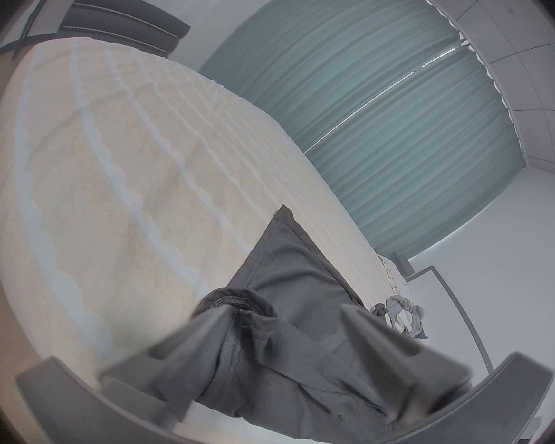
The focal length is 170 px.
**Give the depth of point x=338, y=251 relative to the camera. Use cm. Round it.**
48 centimetres.

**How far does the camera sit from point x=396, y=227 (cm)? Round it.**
162 centimetres.

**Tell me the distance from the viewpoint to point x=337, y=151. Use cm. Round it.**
153 centimetres.

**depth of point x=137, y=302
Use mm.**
82 millimetres.

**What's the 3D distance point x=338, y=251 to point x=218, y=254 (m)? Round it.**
0.40 metres.

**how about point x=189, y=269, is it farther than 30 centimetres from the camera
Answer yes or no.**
No.

